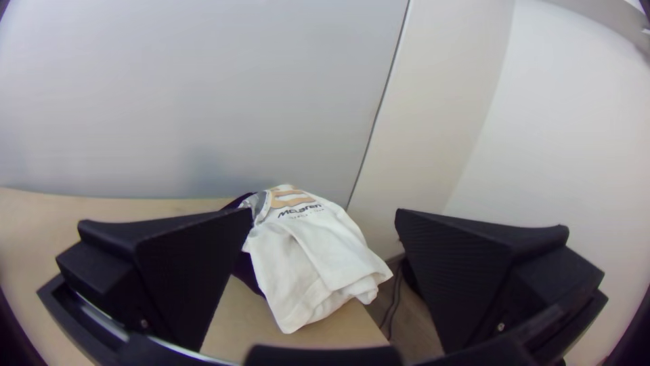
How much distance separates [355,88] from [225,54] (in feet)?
1.229

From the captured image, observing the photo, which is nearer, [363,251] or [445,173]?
[363,251]

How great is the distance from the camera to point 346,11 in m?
0.522

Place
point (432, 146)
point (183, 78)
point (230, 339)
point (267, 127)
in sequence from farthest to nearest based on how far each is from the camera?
point (432, 146) → point (267, 127) → point (183, 78) → point (230, 339)

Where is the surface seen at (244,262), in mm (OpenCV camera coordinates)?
(-128, 170, 326)

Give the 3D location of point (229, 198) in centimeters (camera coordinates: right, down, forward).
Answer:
(-24.4, 11.1, 55.2)

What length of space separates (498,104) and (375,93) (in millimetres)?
1012

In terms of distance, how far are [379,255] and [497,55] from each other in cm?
141.7

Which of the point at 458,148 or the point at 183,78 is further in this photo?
the point at 458,148

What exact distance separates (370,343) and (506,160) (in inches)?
52.43

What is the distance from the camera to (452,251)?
6.1 centimetres

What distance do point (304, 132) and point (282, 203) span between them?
0.930ft

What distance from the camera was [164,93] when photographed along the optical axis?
413 millimetres

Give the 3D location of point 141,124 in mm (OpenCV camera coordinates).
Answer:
(-425, -72, 409)

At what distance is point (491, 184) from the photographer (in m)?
1.181

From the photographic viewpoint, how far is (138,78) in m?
0.363

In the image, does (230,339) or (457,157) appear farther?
(457,157)

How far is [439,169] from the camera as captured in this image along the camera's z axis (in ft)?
3.783

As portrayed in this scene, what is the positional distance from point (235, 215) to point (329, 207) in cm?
35.4

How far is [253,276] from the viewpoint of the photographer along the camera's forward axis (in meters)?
0.315

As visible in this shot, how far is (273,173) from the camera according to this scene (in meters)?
0.661

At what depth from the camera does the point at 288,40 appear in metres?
0.499

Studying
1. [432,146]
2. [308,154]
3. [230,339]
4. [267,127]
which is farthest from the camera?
[432,146]
